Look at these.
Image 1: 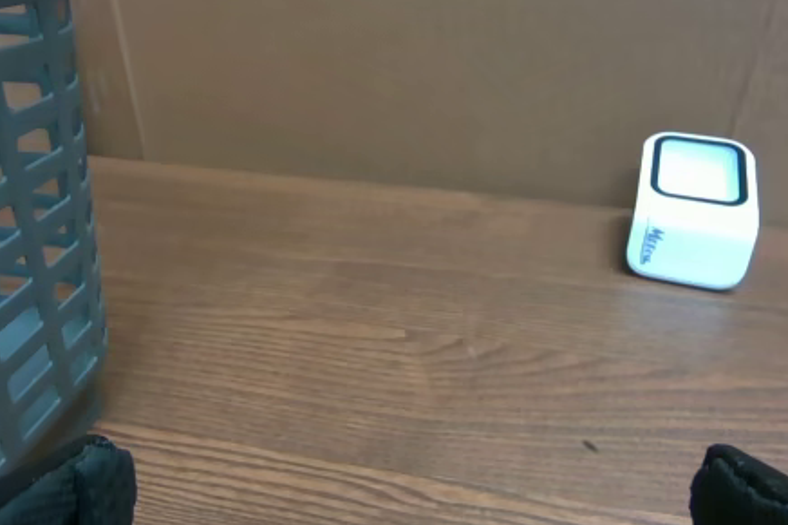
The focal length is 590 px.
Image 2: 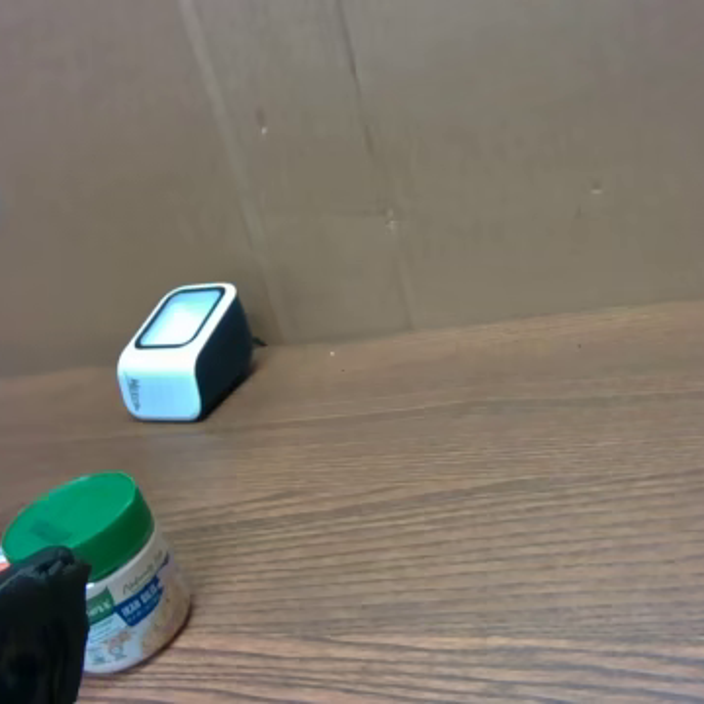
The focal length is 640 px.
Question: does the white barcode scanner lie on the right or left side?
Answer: left

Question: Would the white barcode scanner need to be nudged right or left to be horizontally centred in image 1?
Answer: left

